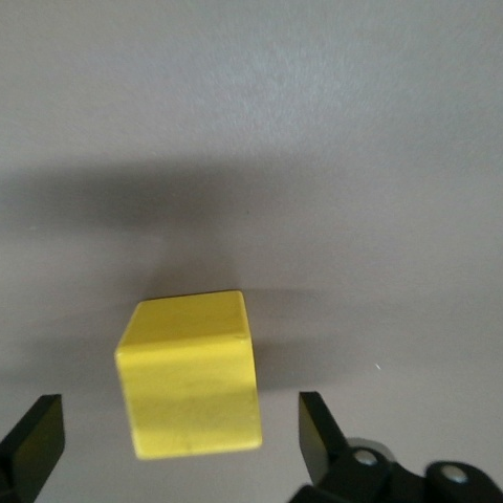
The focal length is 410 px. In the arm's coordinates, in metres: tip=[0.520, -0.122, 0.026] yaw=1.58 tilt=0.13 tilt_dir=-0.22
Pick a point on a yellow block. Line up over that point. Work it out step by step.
Yellow block: at (191, 373)
Spot straight below the gripper: (181, 400)
Error right in the image ≈ 0.005 m
Error up in the image ≈ 0.018 m
Image right, in the arm's axes = (cos(yaw), sin(yaw)) = (cos(1.58), sin(1.58)) = (-0.009, 1.000)
Image up, in the arm's axes = (-sin(yaw), cos(yaw)) = (-1.000, -0.009)
Move = error right × image right + error up × image up = 0.005 × (-0.009, 1.000) + 0.018 × (-1.000, -0.009) = (-0.018, 0.005) m
Target = tip + move = (0.520, -0.122) + (-0.018, 0.005) = (0.502, -0.117) m
Distance to move = √((-0.018)² + 0.005²) = 0.019 m
Lined up to begin with (within 0.02 m)? 0.019 < 0.02, so yes
